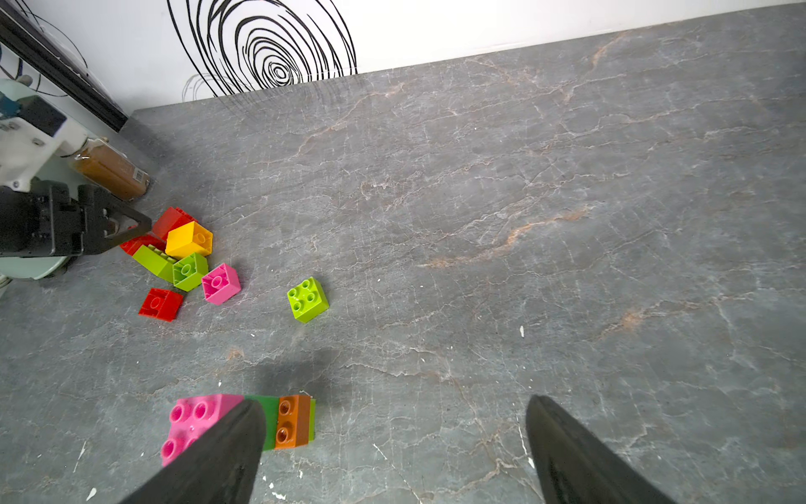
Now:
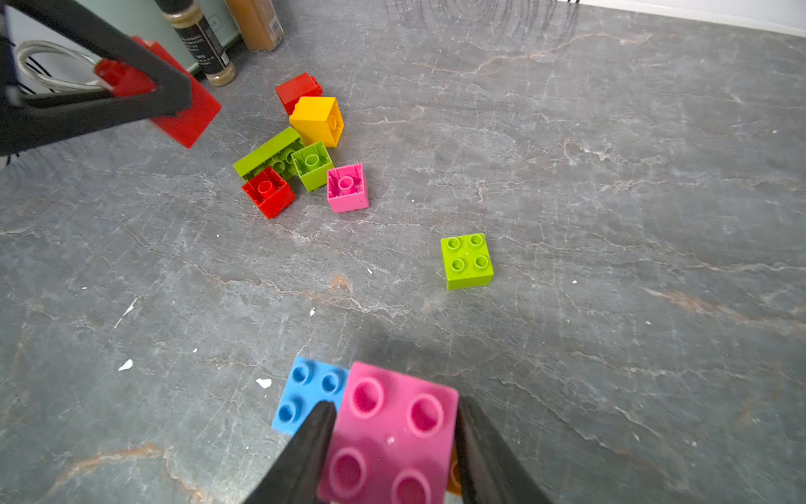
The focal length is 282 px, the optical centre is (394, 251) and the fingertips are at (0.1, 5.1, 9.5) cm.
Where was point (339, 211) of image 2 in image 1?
[221, 302]
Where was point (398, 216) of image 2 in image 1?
[264, 286]
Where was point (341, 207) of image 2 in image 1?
[220, 299]
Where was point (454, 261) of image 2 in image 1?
[294, 304]
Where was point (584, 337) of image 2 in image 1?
[389, 313]
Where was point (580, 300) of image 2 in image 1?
[383, 291]
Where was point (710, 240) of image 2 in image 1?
[449, 216]
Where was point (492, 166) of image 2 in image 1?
[319, 221]
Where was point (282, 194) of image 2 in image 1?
[170, 300]
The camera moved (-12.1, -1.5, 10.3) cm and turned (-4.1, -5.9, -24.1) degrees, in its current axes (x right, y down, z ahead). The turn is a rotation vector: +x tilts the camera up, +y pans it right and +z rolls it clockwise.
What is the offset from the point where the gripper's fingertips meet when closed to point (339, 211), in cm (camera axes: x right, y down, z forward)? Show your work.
In image 1: (221, 302)
Lens distortion: small
Without the rotation = (221, 302) rotated by (4.1, 5.9, 24.1) degrees = (257, 215)
Disparity in x = 257 - 339 = -82 px
Pixels from centre = 257 - 394 = -137 px
Depth = (focal length * move right - pixels from centre * move ahead) / disparity = (282 * (-12.1) - (-137) * 10.3) / (-82) = (-3412.2 - (-1411.1)) / (-82) = -2001.1 / (-82) = 24.4 cm
Right of the camera ≈ -4.8 cm
Down from the camera ≈ -3.2 cm
From the fingertips = (right, down, depth) - fingertips = (-4.8, -3.2, 24.4) - (0.1, 5.1, 9.5) = (-4.9, -8.3, 14.9) cm
Between the fingers? no
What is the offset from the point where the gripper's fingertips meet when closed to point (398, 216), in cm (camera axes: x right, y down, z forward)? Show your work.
In image 1: (264, 286)
Lens distortion: small
Without the rotation = (264, 286) rotated by (4.1, 5.9, 24.1) degrees = (298, 217)
Disparity in x = 298 - 398 = -100 px
Pixels from centre = 298 - 394 = -96 px
Depth = (focal length * move right - pixels from centre * move ahead) / disparity = (282 * (-12.1) - (-96) * 10.3) / (-100) = (-3412.2 - (-988.8)) / (-100) = -2423.4 / (-100) = 24.2 cm
Right of the camera ≈ 0.3 cm
Down from the camera ≈ -2.8 cm
From the fingertips = (right, down, depth) - fingertips = (0.3, -2.8, 24.2) - (0.1, 5.1, 9.5) = (0.2, -7.9, 14.7) cm
Between the fingers? no
